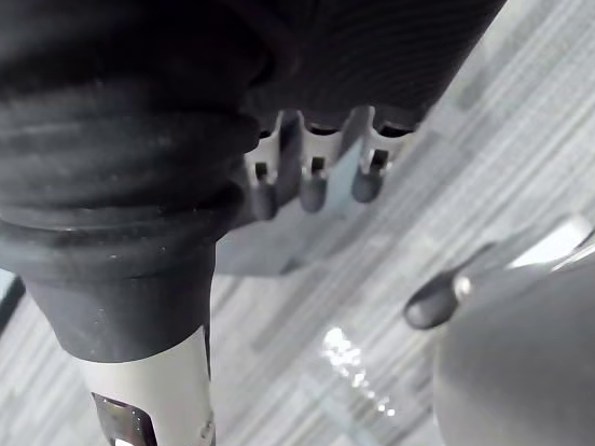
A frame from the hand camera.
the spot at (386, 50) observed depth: 8 centimetres
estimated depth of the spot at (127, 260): 5 centimetres
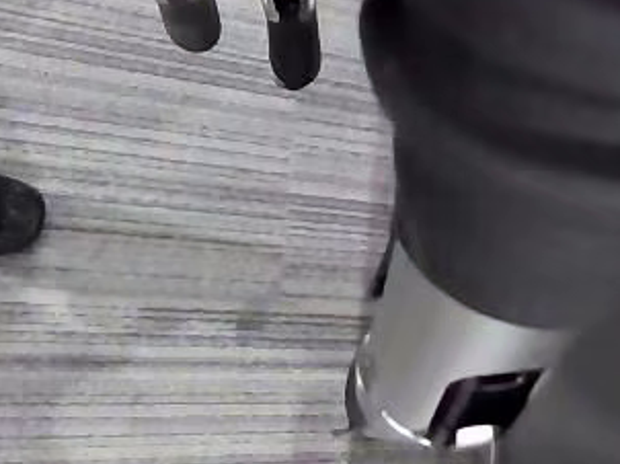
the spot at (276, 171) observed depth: 61 centimetres
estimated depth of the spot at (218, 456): 63 centimetres
